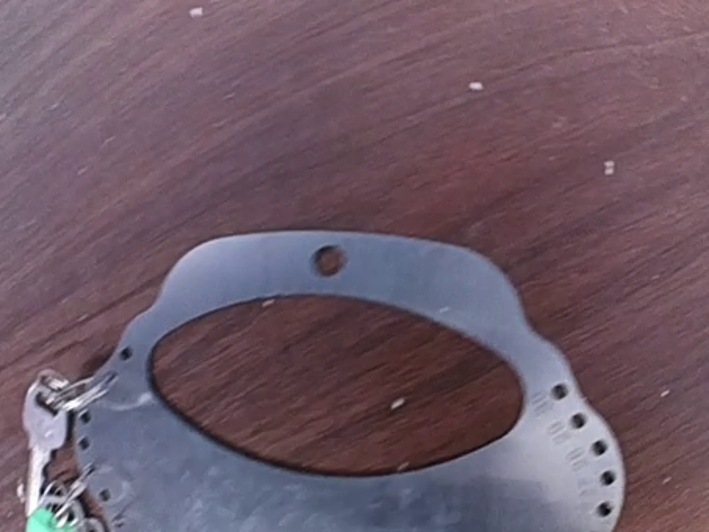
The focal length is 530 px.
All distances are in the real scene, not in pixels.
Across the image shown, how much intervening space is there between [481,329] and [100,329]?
0.125m

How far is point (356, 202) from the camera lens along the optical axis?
156 millimetres

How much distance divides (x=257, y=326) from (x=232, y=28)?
0.359 feet

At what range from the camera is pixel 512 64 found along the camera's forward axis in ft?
0.507

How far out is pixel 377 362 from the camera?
14.6 cm

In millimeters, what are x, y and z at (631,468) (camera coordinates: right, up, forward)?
(75, -55, 125)

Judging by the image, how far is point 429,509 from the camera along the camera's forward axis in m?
0.134

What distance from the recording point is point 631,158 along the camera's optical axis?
14.1 centimetres

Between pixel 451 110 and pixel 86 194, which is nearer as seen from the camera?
pixel 451 110

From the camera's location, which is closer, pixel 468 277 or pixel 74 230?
pixel 468 277

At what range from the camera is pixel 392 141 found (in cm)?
15.8

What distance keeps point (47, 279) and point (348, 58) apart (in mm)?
135

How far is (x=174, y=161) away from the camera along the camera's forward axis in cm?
17.4

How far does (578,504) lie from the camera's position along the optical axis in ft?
0.409

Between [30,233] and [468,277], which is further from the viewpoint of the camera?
[30,233]

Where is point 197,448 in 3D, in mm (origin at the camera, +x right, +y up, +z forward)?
(-49, -55, 152)

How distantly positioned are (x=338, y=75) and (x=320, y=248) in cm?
5.8
